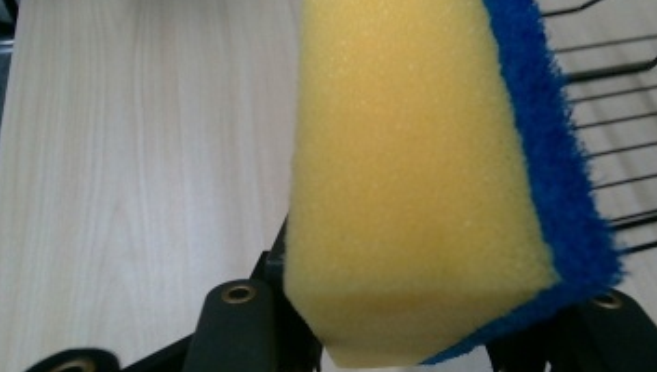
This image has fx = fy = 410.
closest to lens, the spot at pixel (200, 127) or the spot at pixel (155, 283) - The spot at pixel (155, 283).
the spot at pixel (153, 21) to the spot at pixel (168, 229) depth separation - 7.2 cm.
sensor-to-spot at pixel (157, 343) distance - 20.3 cm.
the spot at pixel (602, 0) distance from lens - 30.2 cm.
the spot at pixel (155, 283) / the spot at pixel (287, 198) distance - 8.3 cm.
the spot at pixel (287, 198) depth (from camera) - 23.6 cm.
